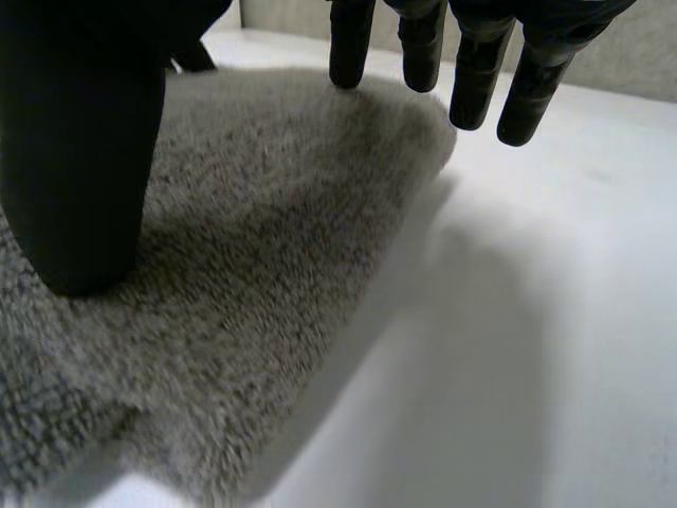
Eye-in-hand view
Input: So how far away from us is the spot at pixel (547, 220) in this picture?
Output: Roughly 29 cm.
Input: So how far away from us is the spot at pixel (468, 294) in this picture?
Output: Roughly 24 cm.
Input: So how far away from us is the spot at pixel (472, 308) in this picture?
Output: Roughly 23 cm.
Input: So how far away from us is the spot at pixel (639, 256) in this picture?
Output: Roughly 27 cm.
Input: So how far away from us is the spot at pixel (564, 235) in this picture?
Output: Roughly 28 cm.
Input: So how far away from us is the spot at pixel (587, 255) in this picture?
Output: Roughly 27 cm.
